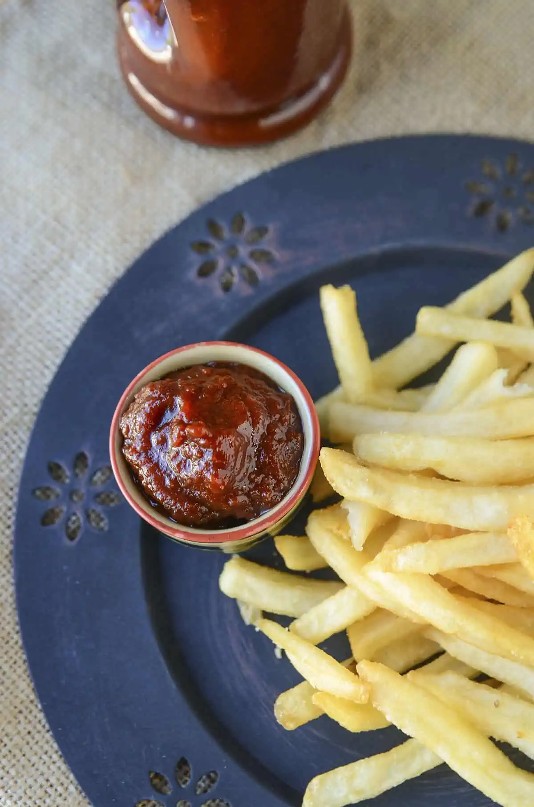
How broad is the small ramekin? 6.5 centimeters wide.
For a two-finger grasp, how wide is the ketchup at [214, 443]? Something like 5.4 centimeters.
